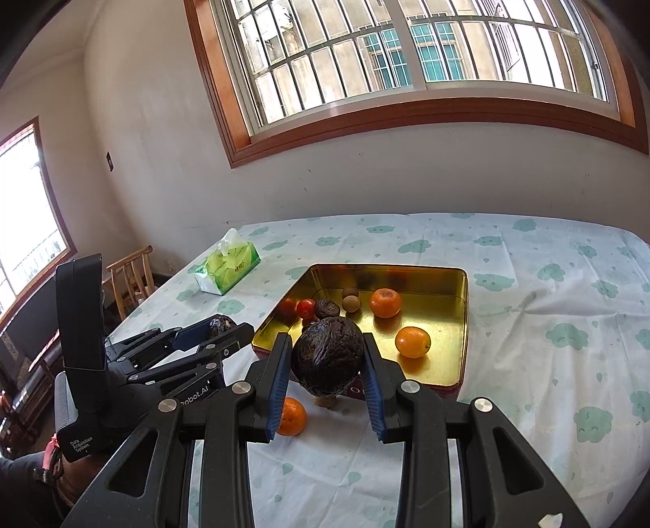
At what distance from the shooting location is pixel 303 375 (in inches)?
3.88

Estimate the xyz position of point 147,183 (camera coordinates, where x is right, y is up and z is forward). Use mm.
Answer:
(-1278, 671, 1388)

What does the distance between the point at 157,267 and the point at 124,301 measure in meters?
1.150

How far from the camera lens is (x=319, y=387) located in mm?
99

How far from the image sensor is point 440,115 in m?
0.490

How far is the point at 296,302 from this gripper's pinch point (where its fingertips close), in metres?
0.240

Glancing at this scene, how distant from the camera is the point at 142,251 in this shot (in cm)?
106.9

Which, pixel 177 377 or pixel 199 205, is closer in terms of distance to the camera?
pixel 177 377

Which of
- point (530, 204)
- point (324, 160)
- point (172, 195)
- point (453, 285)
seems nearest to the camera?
point (453, 285)

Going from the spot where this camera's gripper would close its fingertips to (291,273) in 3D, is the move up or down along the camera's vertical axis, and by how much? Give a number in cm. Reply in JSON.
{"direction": "up", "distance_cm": 4.3}

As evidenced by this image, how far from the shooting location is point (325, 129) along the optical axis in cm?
66.6

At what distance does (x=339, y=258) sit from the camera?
0.498m

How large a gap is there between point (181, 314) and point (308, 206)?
0.580 metres

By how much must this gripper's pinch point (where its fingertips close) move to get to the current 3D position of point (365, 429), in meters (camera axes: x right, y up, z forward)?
(0.039, -0.110, 0.077)

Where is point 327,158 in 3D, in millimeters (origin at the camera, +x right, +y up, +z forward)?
(11, 374, 730)

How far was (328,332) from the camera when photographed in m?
0.103

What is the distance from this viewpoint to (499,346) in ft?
0.750

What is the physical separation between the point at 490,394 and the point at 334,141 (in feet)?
2.425

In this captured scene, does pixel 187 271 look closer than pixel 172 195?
Yes

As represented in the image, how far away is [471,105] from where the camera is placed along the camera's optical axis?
1.409 ft

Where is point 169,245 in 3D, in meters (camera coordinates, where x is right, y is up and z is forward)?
(-1.231, 0.243, 1.704)

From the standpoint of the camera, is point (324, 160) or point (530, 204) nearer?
point (530, 204)

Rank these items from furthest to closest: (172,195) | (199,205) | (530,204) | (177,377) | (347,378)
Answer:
(172,195) > (199,205) > (530,204) > (177,377) > (347,378)

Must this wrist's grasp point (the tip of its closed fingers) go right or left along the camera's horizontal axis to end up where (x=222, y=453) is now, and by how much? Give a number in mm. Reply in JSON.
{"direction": "left", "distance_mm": 26}

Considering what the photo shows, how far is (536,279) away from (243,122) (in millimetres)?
1099

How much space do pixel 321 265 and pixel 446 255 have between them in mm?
225

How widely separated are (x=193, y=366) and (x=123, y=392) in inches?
2.05
